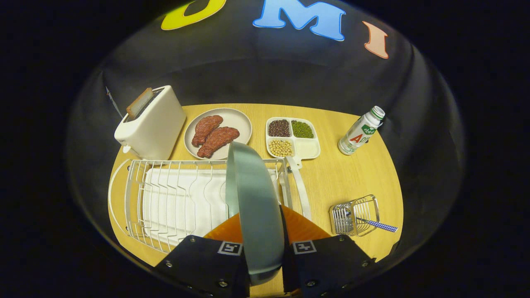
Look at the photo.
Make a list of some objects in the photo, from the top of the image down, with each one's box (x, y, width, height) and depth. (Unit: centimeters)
white green bottle: [338, 106, 47, 49]; 29.4 cm
round white plate: [184, 108, 68, 52]; 41.2 cm
brown meat piece: [192, 115, 31, 32]; 37.4 cm
white divided dish: [265, 117, 55, 51]; 36.6 cm
brown meat piece: [197, 127, 43, 31]; 35.4 cm
metal wire basket: [330, 194, 50, 42]; 22.4 cm

